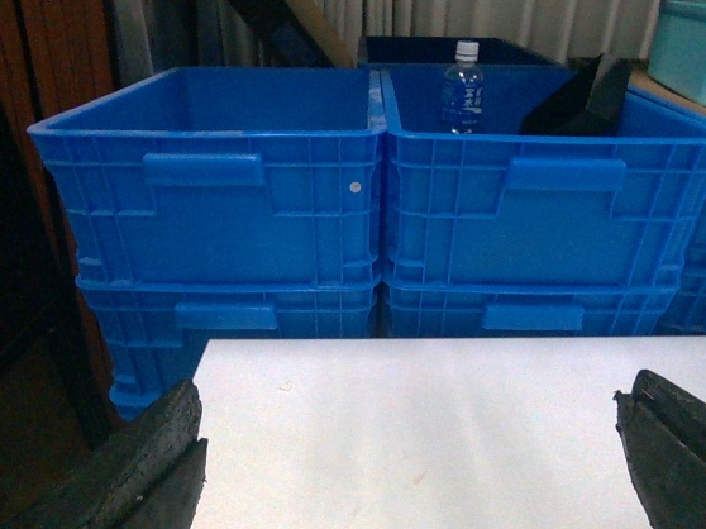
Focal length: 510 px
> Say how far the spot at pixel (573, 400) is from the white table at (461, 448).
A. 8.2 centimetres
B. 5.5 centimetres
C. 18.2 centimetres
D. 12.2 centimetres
D
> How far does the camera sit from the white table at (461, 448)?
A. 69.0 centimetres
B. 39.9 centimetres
B
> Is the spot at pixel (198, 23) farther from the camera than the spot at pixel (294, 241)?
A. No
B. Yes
B
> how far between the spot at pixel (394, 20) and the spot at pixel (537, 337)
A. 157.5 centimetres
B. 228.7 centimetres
A
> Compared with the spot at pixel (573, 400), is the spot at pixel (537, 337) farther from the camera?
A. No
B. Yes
B
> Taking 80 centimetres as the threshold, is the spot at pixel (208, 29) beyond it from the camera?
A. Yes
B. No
A
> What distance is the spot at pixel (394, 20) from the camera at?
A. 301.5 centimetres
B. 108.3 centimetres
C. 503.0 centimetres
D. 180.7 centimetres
D
